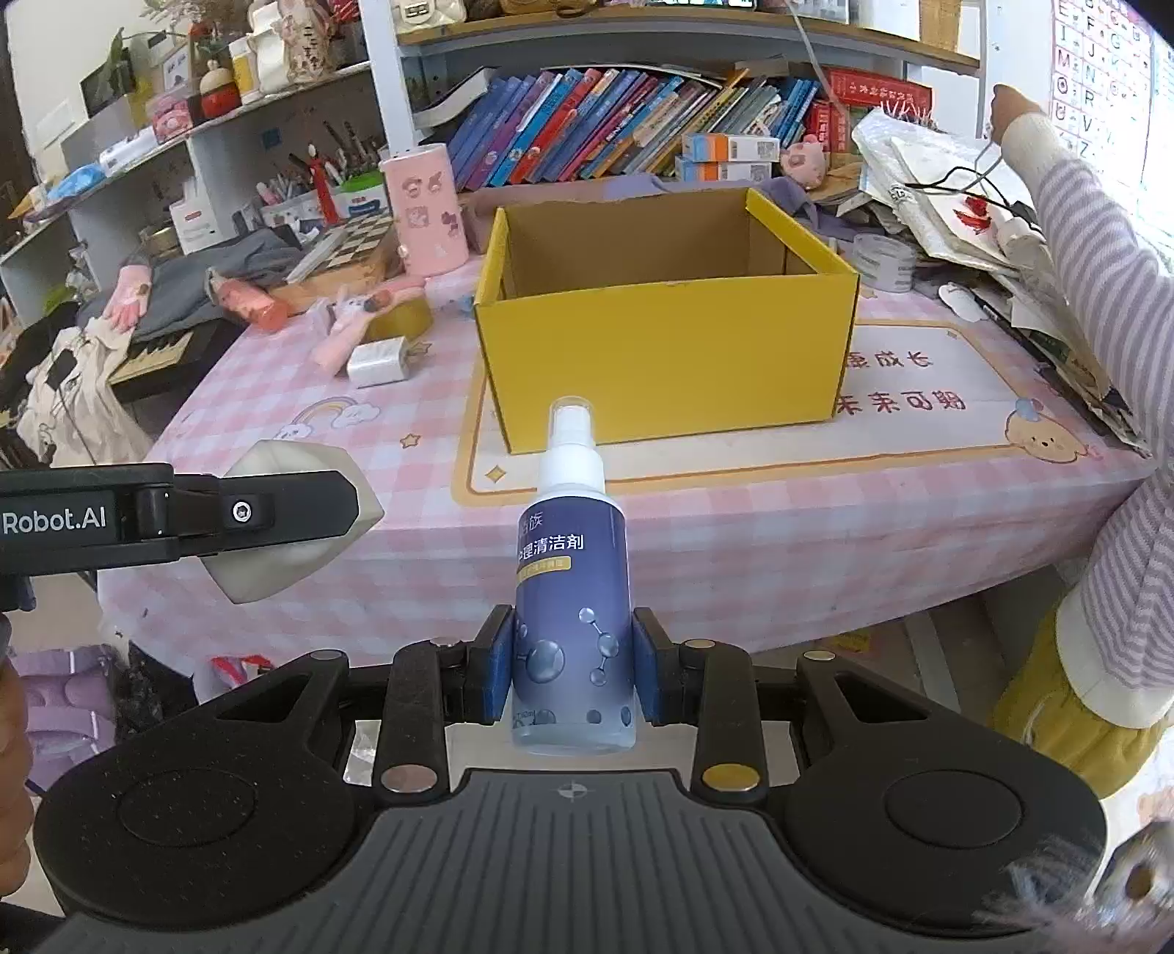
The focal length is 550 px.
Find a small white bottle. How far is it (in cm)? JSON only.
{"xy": [572, 637], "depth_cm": 11.7}
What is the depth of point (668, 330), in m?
0.31
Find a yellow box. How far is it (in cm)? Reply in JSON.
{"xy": [690, 312], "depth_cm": 29.7}
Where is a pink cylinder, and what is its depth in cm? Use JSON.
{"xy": [422, 190], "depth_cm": 54.4}
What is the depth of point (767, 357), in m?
0.32
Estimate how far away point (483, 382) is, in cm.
43.7
